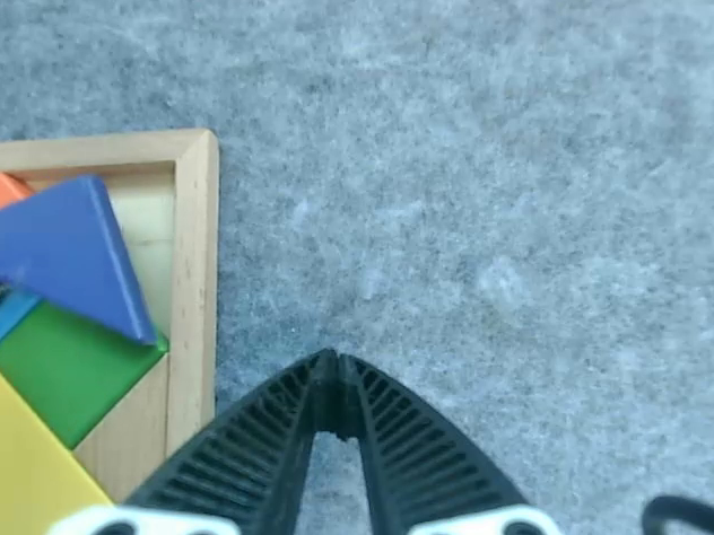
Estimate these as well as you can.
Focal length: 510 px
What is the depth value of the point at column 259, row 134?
About 15.0 centimeters
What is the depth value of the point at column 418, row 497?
About 7.9 centimeters
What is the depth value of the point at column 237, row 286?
About 14.4 centimeters
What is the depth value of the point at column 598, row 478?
About 12.6 centimeters
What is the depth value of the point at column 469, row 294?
About 13.7 centimeters
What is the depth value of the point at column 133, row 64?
About 15.9 centimeters
